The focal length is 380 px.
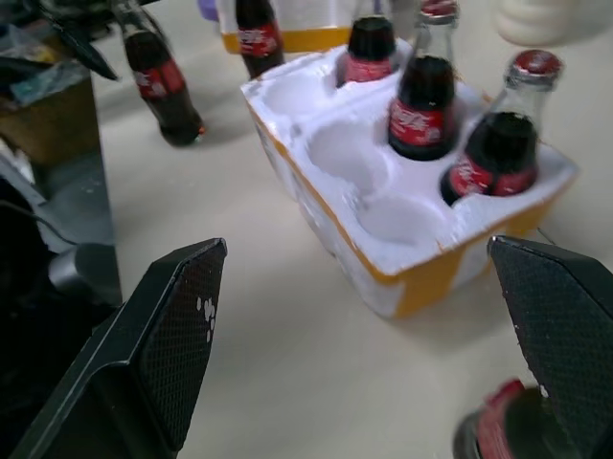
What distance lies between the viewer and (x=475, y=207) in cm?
25.7

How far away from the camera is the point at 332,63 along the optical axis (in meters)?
0.383

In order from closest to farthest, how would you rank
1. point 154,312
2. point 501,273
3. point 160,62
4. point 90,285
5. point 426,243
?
1. point 154,312
2. point 501,273
3. point 426,243
4. point 160,62
5. point 90,285

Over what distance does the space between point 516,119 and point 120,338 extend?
254mm

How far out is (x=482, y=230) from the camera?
24.5 centimetres

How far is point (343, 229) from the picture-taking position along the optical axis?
262 mm

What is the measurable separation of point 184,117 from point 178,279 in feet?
1.398

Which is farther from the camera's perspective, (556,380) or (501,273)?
(501,273)

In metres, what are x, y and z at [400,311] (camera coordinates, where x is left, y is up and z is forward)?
(-0.075, -0.063, 0.290)

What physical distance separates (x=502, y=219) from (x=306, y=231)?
0.182 m

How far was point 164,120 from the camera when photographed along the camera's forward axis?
44.9 cm

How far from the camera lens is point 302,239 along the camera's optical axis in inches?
14.67

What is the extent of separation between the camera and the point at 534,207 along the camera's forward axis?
0.841ft

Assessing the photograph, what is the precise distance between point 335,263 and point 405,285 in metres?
0.112

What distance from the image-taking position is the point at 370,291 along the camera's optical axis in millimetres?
280

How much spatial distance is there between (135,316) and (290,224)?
32.4 centimetres

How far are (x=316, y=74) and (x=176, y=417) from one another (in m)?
0.370

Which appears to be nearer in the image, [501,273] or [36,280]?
[501,273]

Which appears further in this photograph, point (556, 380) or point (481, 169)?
point (481, 169)

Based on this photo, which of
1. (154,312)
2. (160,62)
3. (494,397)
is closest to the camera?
(154,312)

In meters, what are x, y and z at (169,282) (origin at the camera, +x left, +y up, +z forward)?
(0.025, -0.010, 0.069)

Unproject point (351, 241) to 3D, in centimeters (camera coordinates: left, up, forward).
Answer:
(-3.3, -0.8, 25.2)

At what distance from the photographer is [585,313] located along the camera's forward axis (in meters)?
0.065
